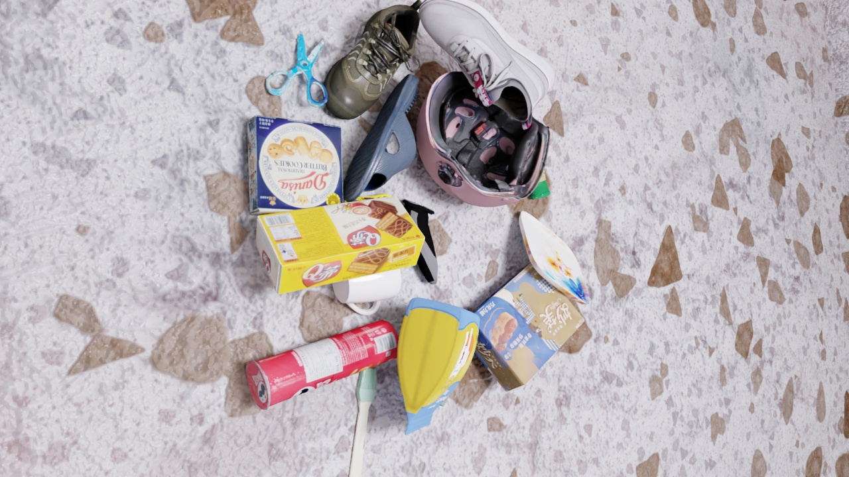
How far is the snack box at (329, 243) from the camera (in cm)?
91.6
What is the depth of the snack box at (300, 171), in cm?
93.8
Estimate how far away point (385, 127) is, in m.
0.972
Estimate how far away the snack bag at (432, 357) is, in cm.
99.0
